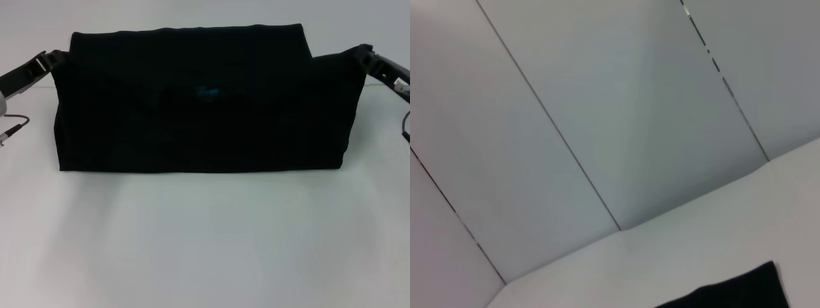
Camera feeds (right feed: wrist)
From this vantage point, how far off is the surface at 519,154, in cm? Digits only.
99
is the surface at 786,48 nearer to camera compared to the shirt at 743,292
No
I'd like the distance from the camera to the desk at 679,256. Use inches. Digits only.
27
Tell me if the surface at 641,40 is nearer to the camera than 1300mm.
Yes
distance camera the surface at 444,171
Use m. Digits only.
1.05
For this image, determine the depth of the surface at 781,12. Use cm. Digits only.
75
